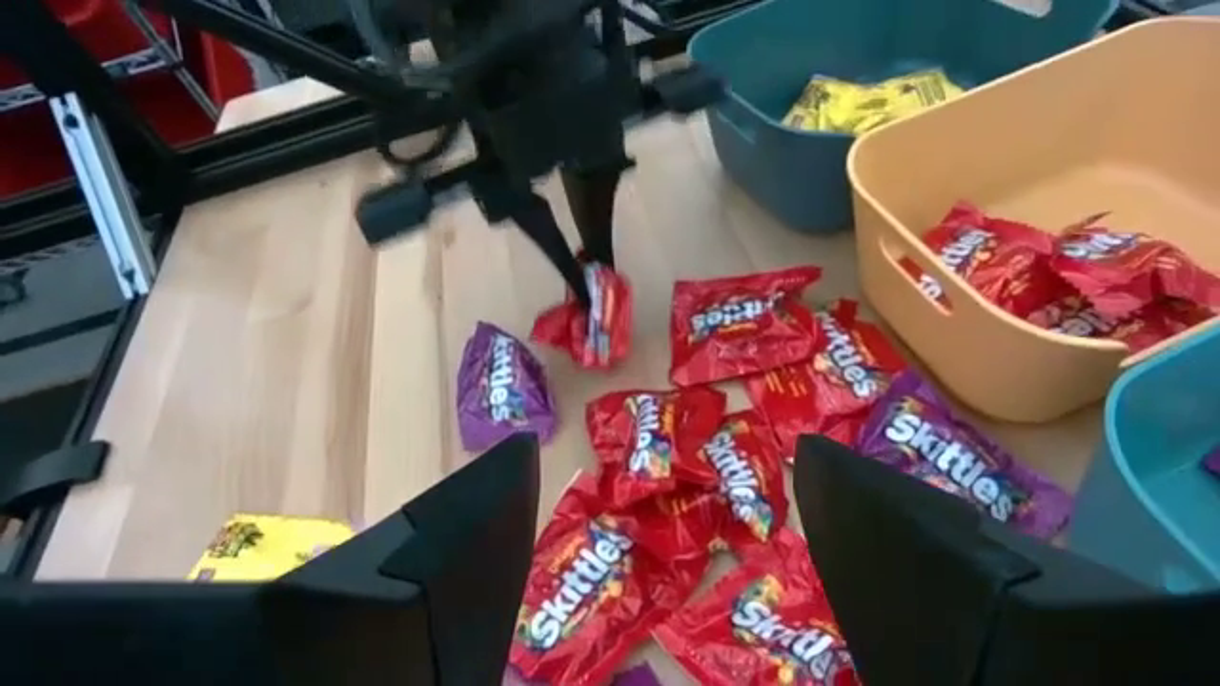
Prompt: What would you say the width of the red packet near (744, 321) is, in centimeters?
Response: 7.1 centimeters

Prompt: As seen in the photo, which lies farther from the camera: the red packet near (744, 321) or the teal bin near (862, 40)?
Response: The teal bin

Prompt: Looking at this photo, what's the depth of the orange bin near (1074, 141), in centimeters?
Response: 33.2 centimeters

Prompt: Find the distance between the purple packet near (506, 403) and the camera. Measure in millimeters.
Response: 320 millimeters

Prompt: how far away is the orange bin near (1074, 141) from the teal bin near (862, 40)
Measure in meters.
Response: 0.157 meters

